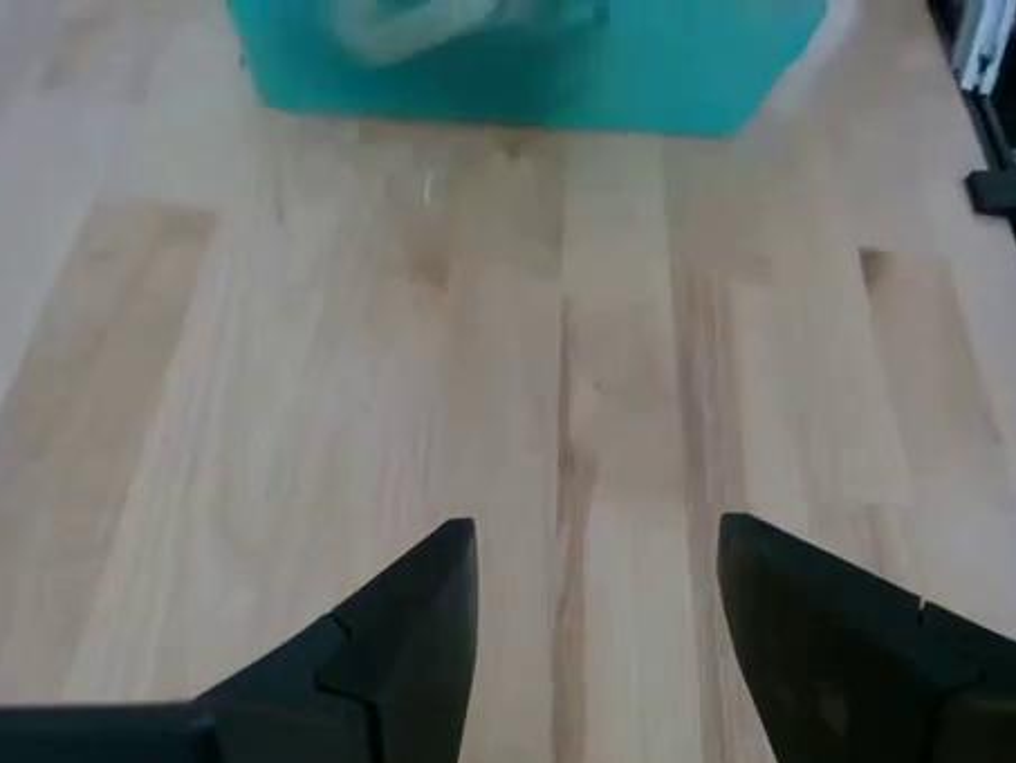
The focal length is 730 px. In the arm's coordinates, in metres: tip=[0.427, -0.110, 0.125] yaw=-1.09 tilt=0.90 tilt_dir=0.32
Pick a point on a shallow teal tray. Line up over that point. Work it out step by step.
Shallow teal tray: at (667, 68)
Where the gripper would land: (476, 689)
Error right in the image: about 0.069 m
Error up in the image: about 0.254 m
Image right, in the arm's axes = (cos(yaw), sin(yaw)) = (cos(-1.09), sin(-1.09)) = (0.462, -0.887)
Image up, in the arm's axes = (-sin(yaw), cos(yaw)) = (0.887, 0.462)
Move = error right * image right + error up * image up = 0.069 * (0.462, -0.887) + 0.254 * (0.887, 0.462) = (0.257, 0.056) m
New position = tip + move = (0.427, -0.110) + (0.257, 0.056) = (0.684, -0.054) m
Distance to move = sqrt(0.257^2 + 0.056^2) = 0.263 m
Lined up already (within 0.02 m)? 0.263 >= 0.02, so no
